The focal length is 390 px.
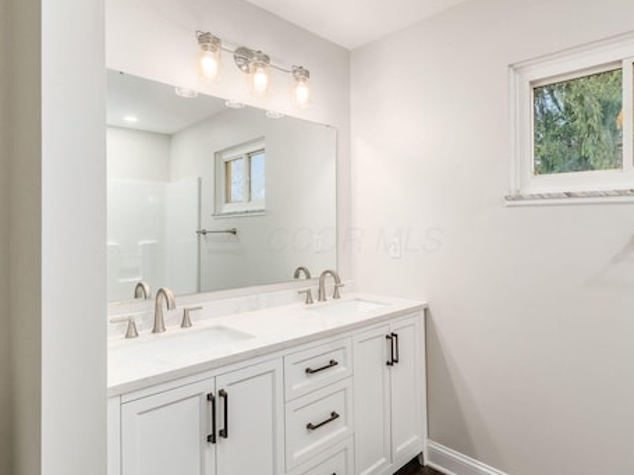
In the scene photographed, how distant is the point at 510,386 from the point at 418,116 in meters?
1.49

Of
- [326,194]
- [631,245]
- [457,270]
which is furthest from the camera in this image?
[326,194]

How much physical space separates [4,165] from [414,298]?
6.07 ft

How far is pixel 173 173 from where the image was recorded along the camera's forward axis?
72.6 inches

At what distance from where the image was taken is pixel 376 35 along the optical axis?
7.59 ft

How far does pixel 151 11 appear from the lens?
5.67ft

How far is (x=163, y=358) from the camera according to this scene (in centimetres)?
142

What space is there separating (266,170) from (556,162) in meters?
1.45

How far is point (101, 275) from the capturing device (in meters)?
1.02

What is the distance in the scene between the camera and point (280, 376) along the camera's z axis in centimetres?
146

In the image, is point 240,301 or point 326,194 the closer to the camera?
point 240,301

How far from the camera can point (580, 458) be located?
60.7 inches

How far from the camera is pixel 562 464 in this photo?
5.22ft

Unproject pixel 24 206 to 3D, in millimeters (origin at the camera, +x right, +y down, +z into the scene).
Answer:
(-772, -82, 1111)

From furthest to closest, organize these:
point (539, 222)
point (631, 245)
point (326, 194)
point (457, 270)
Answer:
point (326, 194), point (457, 270), point (539, 222), point (631, 245)

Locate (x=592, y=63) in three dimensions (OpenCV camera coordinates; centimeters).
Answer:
(119, -75, 155)

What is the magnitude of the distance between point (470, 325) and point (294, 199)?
118cm

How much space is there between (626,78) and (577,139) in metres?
0.29

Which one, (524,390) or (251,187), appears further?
(251,187)

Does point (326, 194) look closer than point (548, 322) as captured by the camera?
No

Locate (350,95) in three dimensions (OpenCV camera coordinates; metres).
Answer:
(0.23, -0.93, 2.53)

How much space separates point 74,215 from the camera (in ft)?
3.22

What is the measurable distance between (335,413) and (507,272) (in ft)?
3.37
